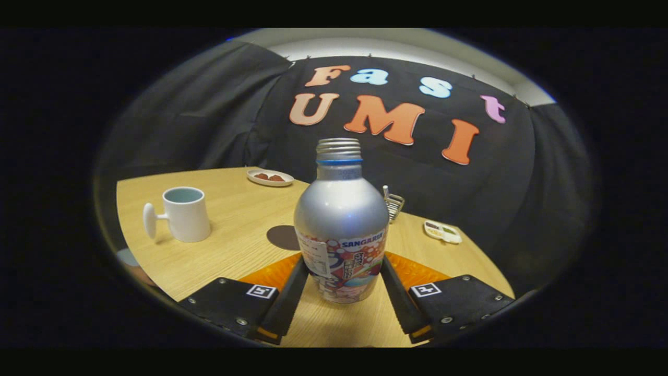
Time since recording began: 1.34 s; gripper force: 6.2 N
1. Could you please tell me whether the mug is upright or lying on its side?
Upright
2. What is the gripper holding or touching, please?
A silver metal bottle
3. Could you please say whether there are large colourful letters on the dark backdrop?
Yes, there are
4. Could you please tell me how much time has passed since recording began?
1.34 s
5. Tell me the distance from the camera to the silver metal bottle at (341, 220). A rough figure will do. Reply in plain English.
The camera sees the silver metal bottle at (341, 220) at a depth of 9 centimeters.
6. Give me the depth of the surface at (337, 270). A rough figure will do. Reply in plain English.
Relative to the camera, the surface at (337, 270) sits at a depth of 11 centimeters.
